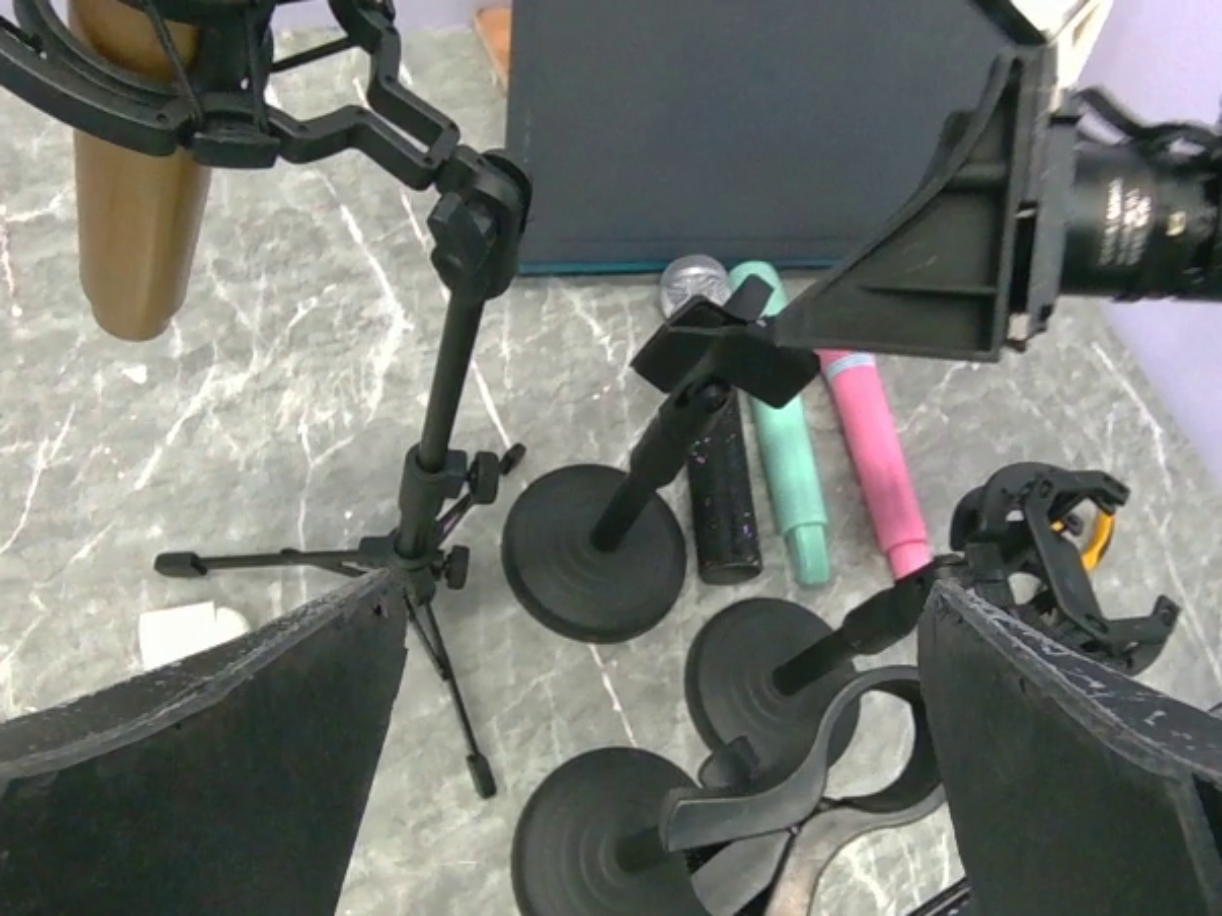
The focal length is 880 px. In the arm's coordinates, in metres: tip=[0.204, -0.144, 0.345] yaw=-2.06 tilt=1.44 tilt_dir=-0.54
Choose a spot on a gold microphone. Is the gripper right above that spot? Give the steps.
Gold microphone: pixel (140, 191)
Where the gripper would land: (424, 861)
Offset right in the picture ≈ -0.129 m
Offset up in the picture ≈ 0.133 m
Picture right, in the arm's axes = (cos(yaw), sin(yaw)) = (cos(-2.06), sin(-2.06)) = (-0.470, -0.883)
Picture up, in the arm's axes = (-sin(yaw), cos(yaw)) = (0.883, -0.470)
Move = offset right × picture right + offset up × picture up = -0.129 × (-0.470, -0.883) + 0.133 × (0.883, -0.470) = (0.178, 0.051) m
Target = tip + move = (0.204, -0.144) + (0.178, 0.051) = (0.382, -0.093) m
Distance to move = √(0.178² + 0.051²) = 0.185 m
Lined up (within 0.02 m)? 0.185 ≥ 0.02, so no
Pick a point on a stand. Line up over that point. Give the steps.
Stand: pixel (594, 548)
Where the gripper would land: (424, 861)
Offset right in the picture ≈ 0.066 m
Offset up in the picture ≈ 0.170 m
Picture right, in the arm's axes = (cos(yaw), sin(yaw)) = (cos(-2.06), sin(-2.06)) = (-0.470, -0.883)
Picture up, in the arm's axes = (-sin(yaw), cos(yaw)) = (0.883, -0.470)
Move = offset right × picture right + offset up × picture up = 0.066 × (-0.470, -0.883) + 0.170 × (0.883, -0.470) = (0.119, -0.138) m
Target = tip + move = (0.204, -0.144) + (0.119, -0.138) = (0.323, -0.282) m
Distance to move = √(0.119² + (-0.138)²) = 0.182 m
Lined up to begin with (within 0.02 m)? 0.182 ≥ 0.02, so no
